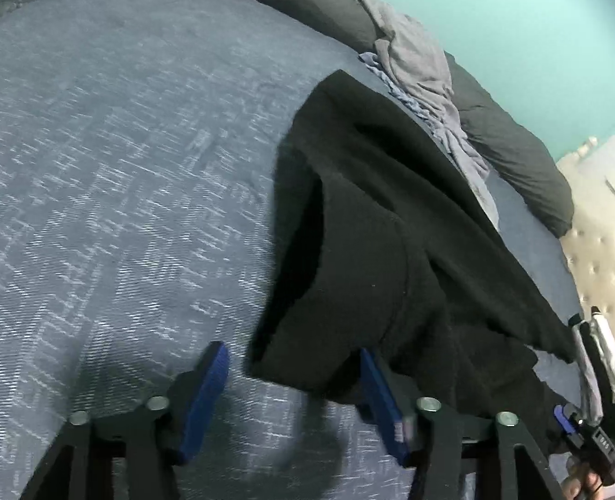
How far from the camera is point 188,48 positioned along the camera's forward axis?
0.823 ft

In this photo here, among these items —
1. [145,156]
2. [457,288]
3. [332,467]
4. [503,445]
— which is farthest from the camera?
[457,288]

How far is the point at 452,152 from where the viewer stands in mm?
549

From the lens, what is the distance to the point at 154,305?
0.374 ft

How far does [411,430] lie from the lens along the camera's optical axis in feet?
0.209

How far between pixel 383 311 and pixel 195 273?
9.2cm

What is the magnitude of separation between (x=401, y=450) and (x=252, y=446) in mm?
77

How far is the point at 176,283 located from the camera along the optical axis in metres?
0.125

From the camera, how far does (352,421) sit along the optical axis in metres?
0.138

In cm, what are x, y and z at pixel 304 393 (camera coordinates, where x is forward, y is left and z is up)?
(13.2, 0.1, -7.3)

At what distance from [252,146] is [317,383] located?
0.170m

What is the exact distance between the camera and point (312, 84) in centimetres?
33.7

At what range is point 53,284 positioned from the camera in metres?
0.088

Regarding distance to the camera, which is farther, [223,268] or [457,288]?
[457,288]

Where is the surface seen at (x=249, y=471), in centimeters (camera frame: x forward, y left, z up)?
(9.8, 2.5, -10.0)

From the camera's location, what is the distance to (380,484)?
4.93 inches

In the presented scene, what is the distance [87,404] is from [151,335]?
4.5 centimetres

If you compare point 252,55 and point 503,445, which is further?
point 252,55

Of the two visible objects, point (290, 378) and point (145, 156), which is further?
point (145, 156)

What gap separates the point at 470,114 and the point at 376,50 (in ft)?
1.196

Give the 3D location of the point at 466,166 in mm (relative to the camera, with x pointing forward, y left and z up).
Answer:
(545, -355, 192)

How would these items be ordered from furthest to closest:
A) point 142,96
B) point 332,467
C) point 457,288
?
1. point 457,288
2. point 142,96
3. point 332,467

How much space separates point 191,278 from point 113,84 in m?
0.187
